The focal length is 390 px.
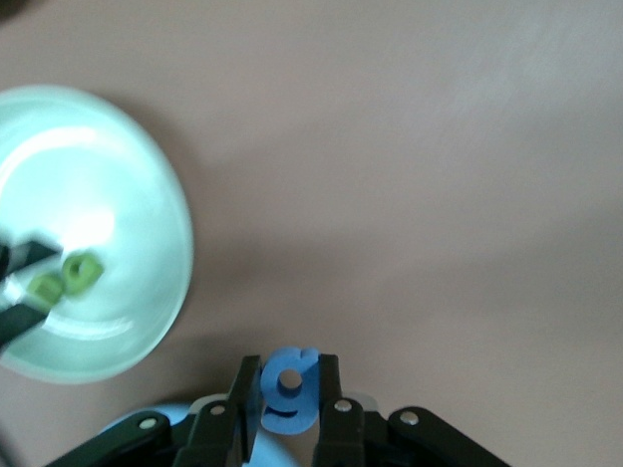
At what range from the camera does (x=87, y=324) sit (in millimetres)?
294

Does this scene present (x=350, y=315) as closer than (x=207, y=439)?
No

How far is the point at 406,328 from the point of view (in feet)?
0.863

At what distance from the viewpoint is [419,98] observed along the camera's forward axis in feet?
0.790

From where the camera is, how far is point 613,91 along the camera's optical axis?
0.225 m

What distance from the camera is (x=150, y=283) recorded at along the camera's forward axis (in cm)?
27.8

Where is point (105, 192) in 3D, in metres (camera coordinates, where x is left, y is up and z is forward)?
(0.146, 0.029, 0.274)

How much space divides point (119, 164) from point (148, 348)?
0.132 metres

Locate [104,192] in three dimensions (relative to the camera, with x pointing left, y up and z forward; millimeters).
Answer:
(147, 29, 274)

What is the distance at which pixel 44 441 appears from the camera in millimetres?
320

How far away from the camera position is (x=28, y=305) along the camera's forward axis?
0.276m

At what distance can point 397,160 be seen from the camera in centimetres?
24.8

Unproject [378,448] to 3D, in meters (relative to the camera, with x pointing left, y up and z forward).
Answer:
(-0.018, -0.059, 0.105)

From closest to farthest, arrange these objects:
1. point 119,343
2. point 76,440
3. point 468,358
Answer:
1. point 468,358
2. point 119,343
3. point 76,440

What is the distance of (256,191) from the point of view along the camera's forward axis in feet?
0.866

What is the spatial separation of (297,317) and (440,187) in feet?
0.429

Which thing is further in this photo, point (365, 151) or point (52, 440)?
point (52, 440)

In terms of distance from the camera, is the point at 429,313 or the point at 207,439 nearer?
the point at 207,439

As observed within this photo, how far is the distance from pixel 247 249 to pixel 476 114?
17.4 centimetres

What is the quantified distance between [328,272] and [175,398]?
0.157 metres

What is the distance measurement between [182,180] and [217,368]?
0.141m

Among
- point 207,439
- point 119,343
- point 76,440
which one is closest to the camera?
point 207,439

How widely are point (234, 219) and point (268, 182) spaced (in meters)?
0.035
